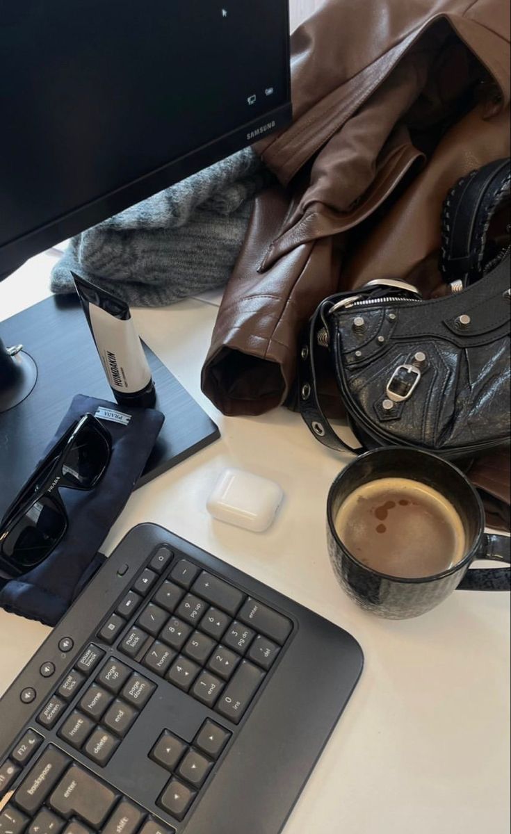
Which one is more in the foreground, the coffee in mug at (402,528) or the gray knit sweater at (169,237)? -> The coffee in mug.
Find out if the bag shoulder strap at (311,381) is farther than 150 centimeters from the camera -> No.
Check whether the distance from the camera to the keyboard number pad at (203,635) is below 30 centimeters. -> No.
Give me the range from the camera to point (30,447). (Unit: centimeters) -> About 64.9 centimeters.
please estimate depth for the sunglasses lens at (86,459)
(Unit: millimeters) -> About 615 millimeters.
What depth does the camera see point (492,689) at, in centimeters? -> About 55.5 centimeters.
